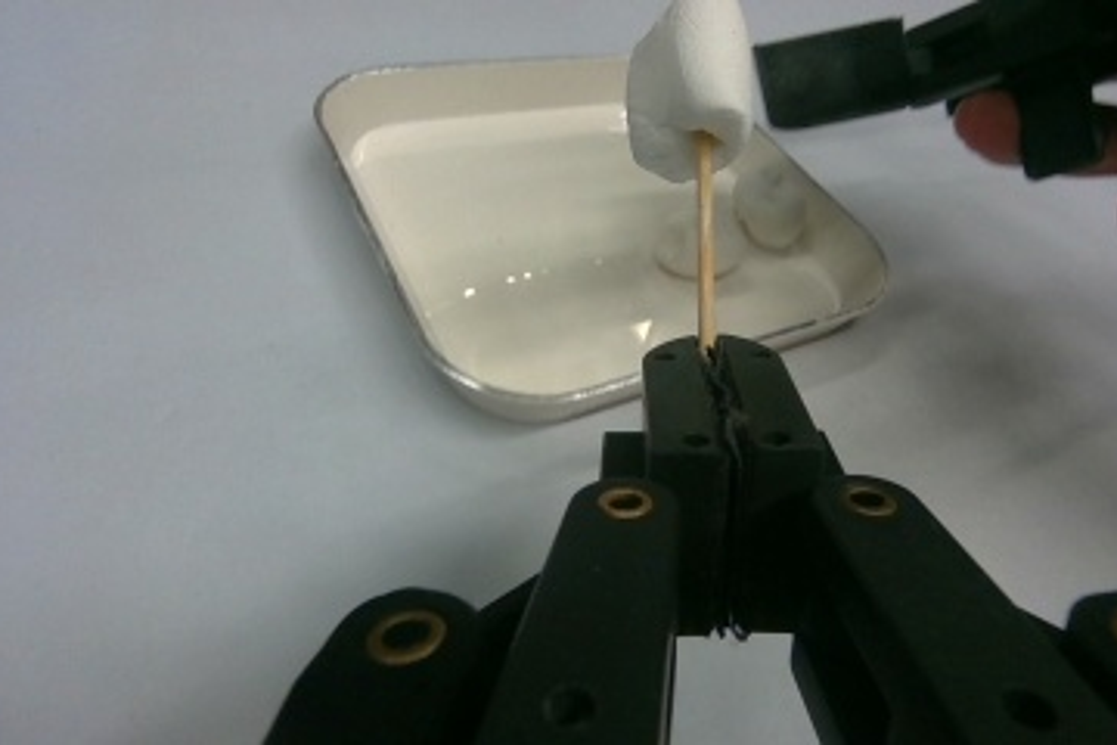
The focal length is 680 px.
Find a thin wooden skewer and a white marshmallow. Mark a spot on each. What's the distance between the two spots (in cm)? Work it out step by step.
Thin wooden skewer: at (702, 138), depth: about 14.3 cm
White marshmallow: at (690, 63), depth: about 12.7 cm
Difference across the image: about 1.0 cm
Depth difference = 14.3 - 12.7 = 1.6 cm
Total distance = sqrt(difference across the image^2 + depth difference^2) = sqrt(1.0^2 + 1.6^2) = 1.9 cm
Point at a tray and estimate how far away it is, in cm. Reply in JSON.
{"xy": [516, 215], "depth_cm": 22.0}
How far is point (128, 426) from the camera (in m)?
0.149
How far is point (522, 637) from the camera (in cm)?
5.3
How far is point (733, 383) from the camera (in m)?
0.091
